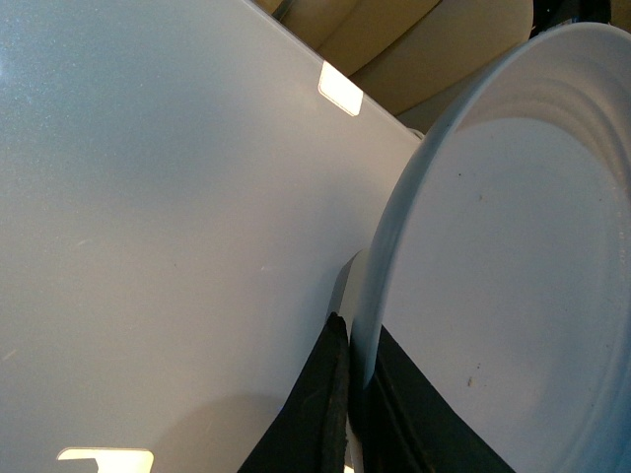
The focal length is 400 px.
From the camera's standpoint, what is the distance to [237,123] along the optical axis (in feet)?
1.432

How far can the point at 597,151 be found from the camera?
0.163m

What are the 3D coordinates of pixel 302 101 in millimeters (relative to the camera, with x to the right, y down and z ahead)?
(-16, -181, 503)

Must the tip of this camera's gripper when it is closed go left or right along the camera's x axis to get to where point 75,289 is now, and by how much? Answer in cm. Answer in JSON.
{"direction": "left", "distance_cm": 20.2}

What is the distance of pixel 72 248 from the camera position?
317 millimetres

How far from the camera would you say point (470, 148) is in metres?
0.128

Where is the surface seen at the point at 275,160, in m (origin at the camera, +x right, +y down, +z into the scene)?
(-0.046, -0.096, 0.462)

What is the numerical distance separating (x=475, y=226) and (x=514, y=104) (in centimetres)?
4.3

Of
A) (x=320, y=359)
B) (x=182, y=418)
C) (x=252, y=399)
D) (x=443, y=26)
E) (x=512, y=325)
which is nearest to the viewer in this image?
(x=320, y=359)

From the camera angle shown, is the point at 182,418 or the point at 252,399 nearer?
the point at 182,418

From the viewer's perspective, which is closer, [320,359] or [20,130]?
[320,359]

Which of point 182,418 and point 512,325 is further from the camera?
point 182,418

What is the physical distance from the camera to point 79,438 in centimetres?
30.1

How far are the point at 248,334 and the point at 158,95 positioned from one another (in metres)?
0.255

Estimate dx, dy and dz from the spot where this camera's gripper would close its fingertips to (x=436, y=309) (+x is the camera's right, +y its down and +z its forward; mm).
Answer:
(30, 0, 24)

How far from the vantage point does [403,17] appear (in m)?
0.645

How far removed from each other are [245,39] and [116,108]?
0.186 metres

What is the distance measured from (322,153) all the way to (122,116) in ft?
0.796

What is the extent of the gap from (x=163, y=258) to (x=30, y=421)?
0.509ft

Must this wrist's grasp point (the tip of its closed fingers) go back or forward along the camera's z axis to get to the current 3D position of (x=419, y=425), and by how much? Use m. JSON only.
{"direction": "back", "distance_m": 0.037}

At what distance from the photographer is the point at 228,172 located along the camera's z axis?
419 millimetres

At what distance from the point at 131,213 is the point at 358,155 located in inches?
12.60

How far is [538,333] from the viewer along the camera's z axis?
16.0cm

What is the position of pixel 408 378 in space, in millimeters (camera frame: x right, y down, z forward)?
(18, 26, 75)

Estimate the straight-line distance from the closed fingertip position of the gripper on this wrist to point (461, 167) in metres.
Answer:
0.065

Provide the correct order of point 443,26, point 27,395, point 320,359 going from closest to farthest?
1. point 320,359
2. point 27,395
3. point 443,26

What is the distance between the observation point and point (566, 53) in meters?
0.123
